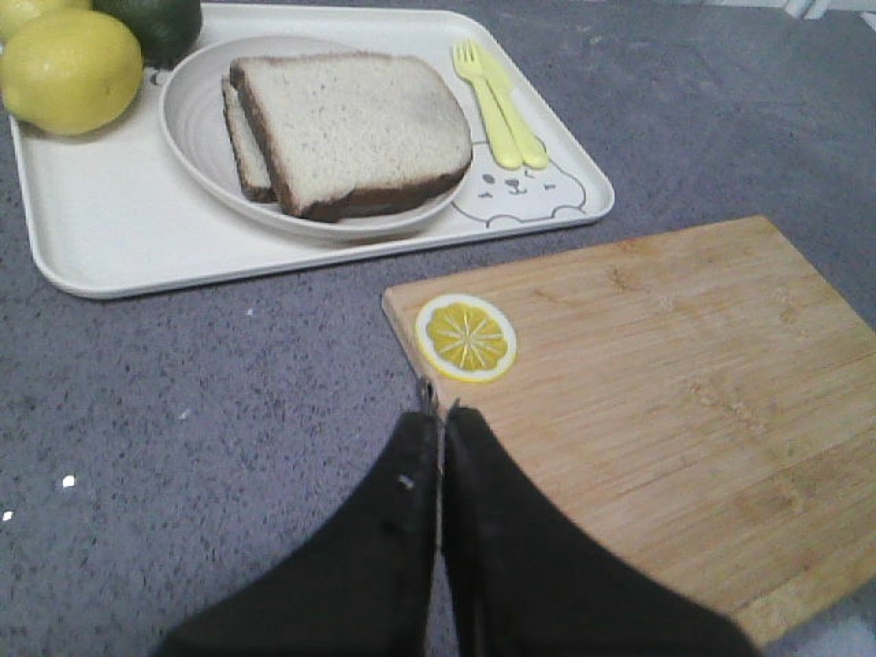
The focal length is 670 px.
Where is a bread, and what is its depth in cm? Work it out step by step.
Pixel: (360, 133)
Edge pixels: (256, 140), (468, 130)
Apparent size = sqrt((468 - 256)^2 + (140 - 130)^2) = 212 px
Physical size ≈ 13.7 cm
Depth = focal length * physical size / apparent size = 670 * 13.7 / 212 = 43.3 cm
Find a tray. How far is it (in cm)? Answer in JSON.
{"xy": [123, 225], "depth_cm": 37.3}
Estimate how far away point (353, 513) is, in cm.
8.4
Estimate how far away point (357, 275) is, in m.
0.40
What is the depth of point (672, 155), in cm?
58.2
